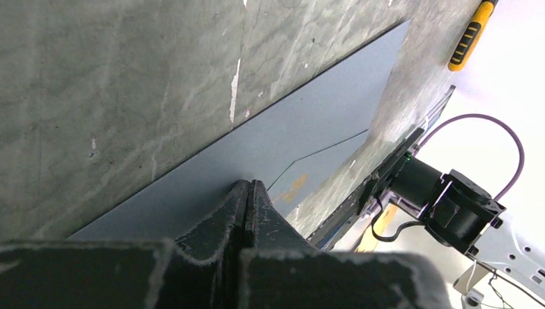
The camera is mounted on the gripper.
<question>camera to the marbled table near (92, 54) distance pls
1: 67 millimeters
2: 100 millimeters</question>
<answer>1</answer>
<question>How far is the envelope near (298, 140) from me, looking through this camera?
1: 358 millimeters
2: 87 millimeters
3: 176 millimeters
4: 43 millimeters</question>
<answer>3</answer>
<question>Distance of the spot at (515, 200) from camera < 420 millimeters?
1: No
2: Yes</question>
<answer>1</answer>
<question>How far away from the viewer does the spot at (249, 13) sit?
1: 189 millimeters
2: 729 millimeters
3: 371 millimeters
4: 96 millimeters</question>
<answer>4</answer>
<question>what is distance of the spot at (215, 64) to the camera
1: 36 millimeters
2: 59 millimeters
3: 97 millimeters
4: 22 millimeters</question>
<answer>3</answer>
